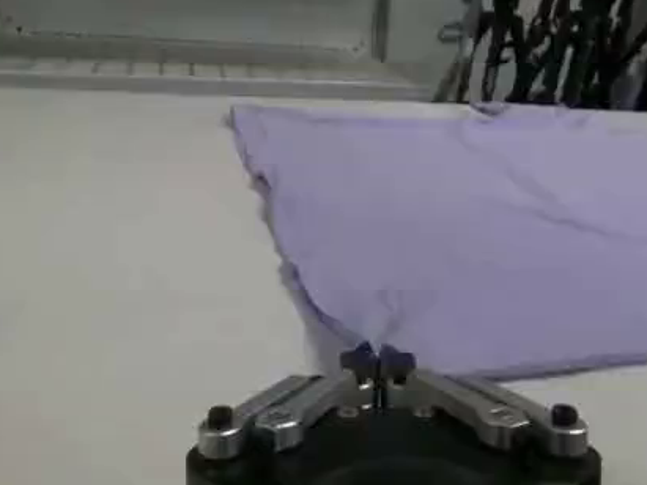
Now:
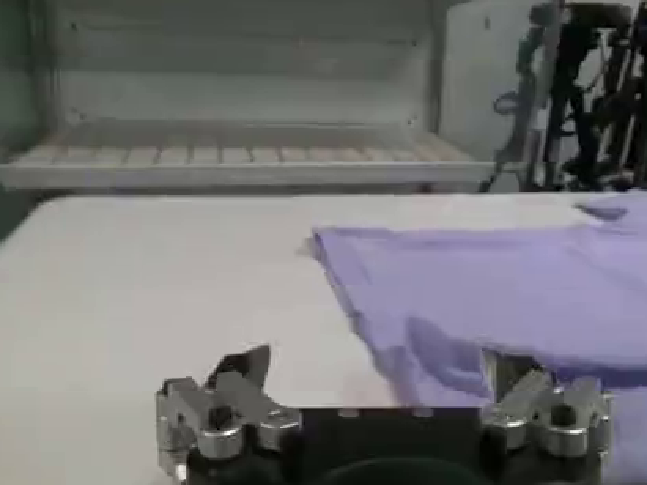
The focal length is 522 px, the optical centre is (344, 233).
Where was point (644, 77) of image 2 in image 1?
[583, 11]
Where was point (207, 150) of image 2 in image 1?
[148, 65]
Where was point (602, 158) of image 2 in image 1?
[537, 88]
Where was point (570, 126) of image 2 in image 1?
[507, 54]
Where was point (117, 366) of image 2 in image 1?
[23, 201]
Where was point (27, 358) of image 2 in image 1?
out of view
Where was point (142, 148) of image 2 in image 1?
[81, 61]
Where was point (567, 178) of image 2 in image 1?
hidden
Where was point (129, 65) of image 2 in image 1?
out of view
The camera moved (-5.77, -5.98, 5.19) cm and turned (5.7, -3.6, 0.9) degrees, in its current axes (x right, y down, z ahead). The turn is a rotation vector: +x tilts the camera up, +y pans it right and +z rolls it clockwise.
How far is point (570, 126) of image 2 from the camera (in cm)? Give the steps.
In image 1: (507, 54)
Lens distortion: small
Corrected for the turn = (507, 54) rotated by (-5.7, 3.6, -0.9) degrees = (536, 104)
Disparity in x = 536 - 570 = -34 px
Pixels from centre = 536 - 344 = 192 px
Depth = (focal length · move right - pixels from centre · move ahead) / disparity = (522 · (-5.77) - 192 · 5.19) / (-34) = (-3011.94 - 996.48) / (-34) = -4008.42 / (-34) = 117.9 cm
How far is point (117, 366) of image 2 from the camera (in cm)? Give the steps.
In image 1: (23, 201)
Lens distortion: small
Corrected for the turn = (23, 201) rotated by (-5.7, 3.6, -0.9) degrees = (67, 258)
Disparity in y = 258 - 366 = -108 px
Pixels from centre = 258 - 233 = 25 px
Depth = (focal length · move down - pixels from centre · move ahead) / disparity = (522 · (-5.98) - 25 · 5.19) / (-108) = (-3121.56 - 129.75) / (-108) = -3251.31 / (-108) = 30.1 cm
